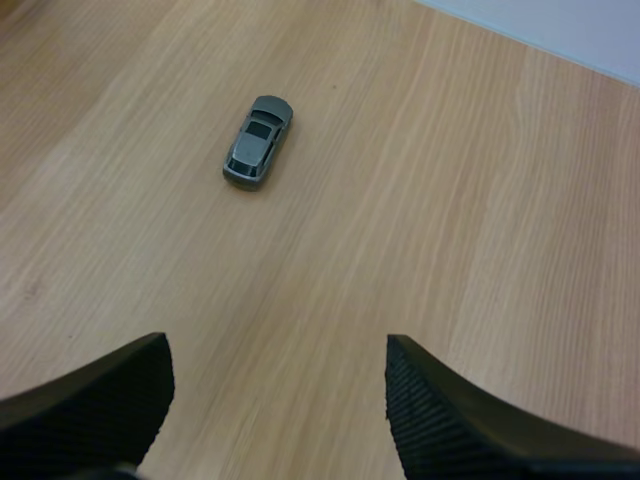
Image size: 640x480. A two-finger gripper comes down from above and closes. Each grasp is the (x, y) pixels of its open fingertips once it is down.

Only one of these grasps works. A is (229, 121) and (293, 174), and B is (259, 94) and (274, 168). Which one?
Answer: A

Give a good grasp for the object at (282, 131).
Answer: [[226, 134], [295, 157]]

